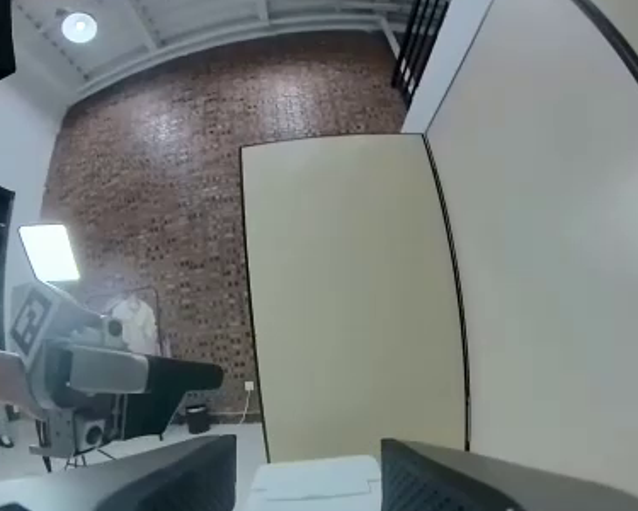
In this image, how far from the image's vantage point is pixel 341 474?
1.882 feet

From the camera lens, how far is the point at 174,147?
9.837 feet

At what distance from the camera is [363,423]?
0.87 metres

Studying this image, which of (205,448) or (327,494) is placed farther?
(327,494)

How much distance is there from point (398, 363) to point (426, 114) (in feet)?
7.68

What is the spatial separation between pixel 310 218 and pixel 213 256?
6.110 ft

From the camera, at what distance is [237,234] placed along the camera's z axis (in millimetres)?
2659

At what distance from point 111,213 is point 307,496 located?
3.68m

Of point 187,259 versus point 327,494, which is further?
point 187,259

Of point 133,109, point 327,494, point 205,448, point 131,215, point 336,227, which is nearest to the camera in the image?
point 205,448

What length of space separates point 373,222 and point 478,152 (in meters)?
0.47

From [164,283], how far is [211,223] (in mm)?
833

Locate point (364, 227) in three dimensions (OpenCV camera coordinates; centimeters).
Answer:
(18.9, -11.8, 107.7)

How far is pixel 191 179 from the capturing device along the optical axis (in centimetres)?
285.7

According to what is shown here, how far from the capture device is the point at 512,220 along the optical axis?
692mm

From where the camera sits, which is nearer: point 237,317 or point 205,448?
point 205,448

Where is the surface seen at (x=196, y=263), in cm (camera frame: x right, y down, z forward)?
(-129.4, 4.6, 258.9)

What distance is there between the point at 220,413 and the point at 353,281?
219.7 centimetres

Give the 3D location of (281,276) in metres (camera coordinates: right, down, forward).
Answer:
(-0.149, 0.082, 1.020)

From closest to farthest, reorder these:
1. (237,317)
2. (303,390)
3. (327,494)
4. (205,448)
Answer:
(205,448) → (327,494) → (303,390) → (237,317)

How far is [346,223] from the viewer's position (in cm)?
107.9

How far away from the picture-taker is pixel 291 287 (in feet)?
3.31

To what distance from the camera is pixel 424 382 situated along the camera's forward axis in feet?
3.01
